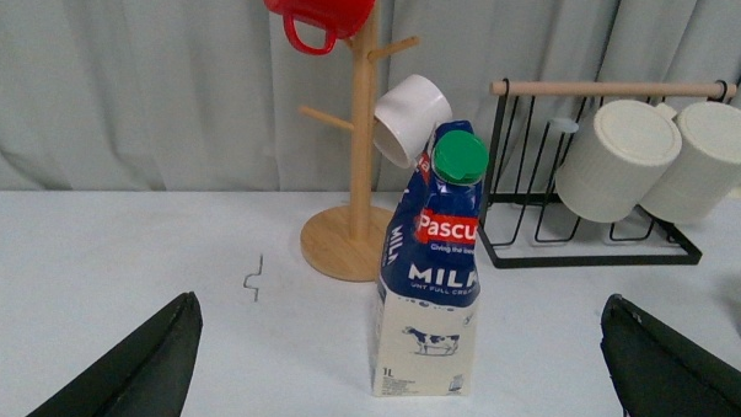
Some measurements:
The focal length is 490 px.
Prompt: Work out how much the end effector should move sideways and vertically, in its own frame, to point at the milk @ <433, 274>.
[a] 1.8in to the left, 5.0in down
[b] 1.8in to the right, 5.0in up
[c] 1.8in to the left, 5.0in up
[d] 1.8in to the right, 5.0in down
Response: d

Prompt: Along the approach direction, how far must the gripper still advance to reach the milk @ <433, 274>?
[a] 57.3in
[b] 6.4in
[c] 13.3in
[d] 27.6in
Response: b

